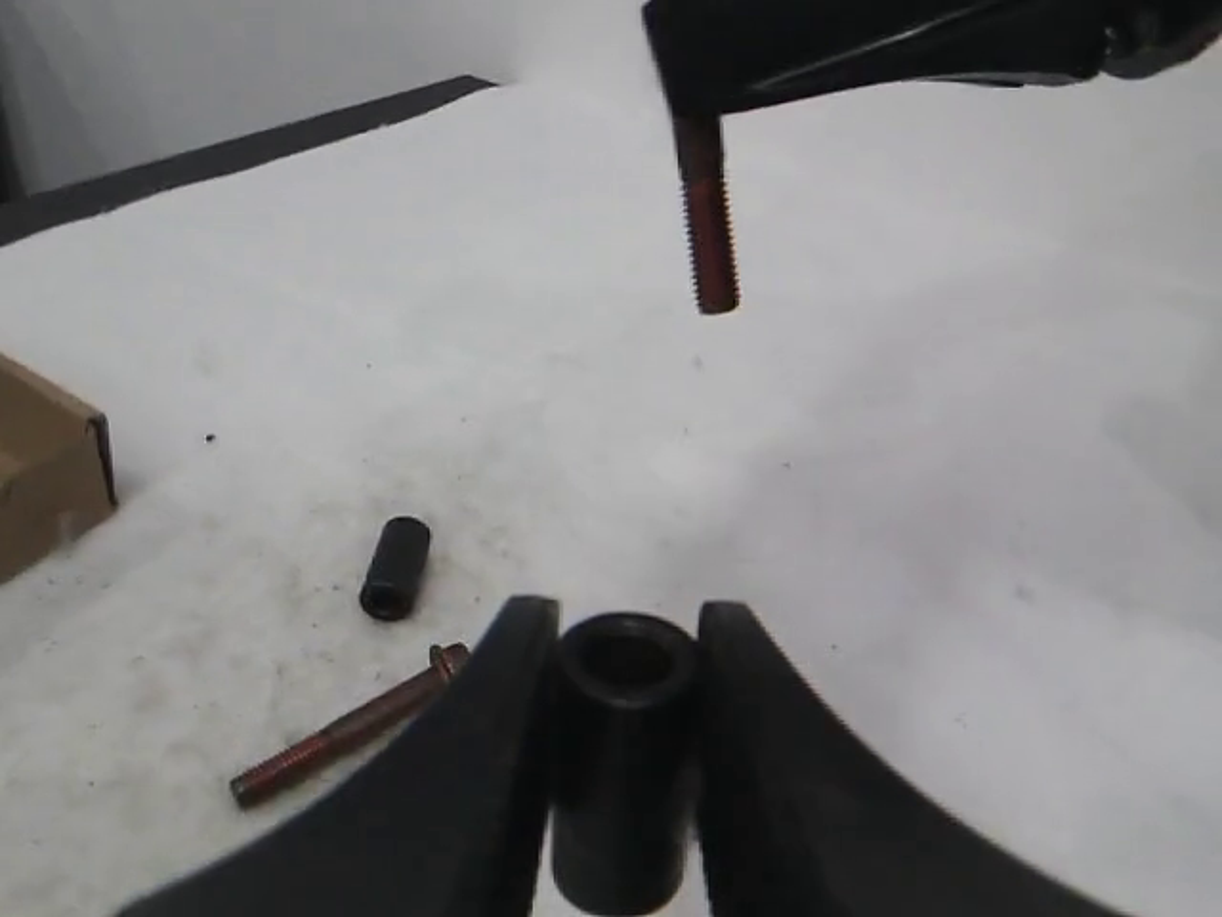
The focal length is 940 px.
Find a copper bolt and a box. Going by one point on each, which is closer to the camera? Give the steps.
Copper bolt: at (697, 134), depth ~ 17.9 cm
Box: at (58, 476), depth ~ 32.2 cm
Depths: 17.9 < 32.2
Closer to the camera: copper bolt
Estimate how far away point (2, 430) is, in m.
0.362
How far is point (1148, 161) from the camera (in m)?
0.582
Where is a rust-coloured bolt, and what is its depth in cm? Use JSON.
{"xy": [358, 726], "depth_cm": 27.5}
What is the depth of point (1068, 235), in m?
0.629
